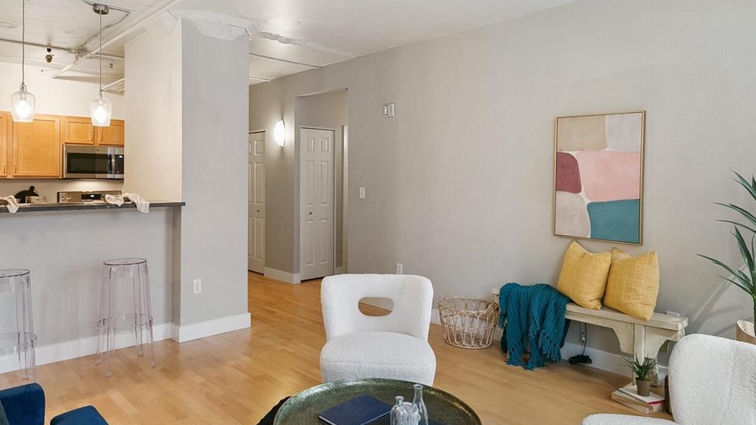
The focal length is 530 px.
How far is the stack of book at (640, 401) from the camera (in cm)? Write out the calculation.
Edges: (613, 391), (662, 409)
True span ≈ 31.7 cm
Apparent span = √((662 - 613)² + (409 - 391)²) = 52 px
Depth = focal length · true span / apparent span = 530 · 31.7 / 52 = 323.1 cm
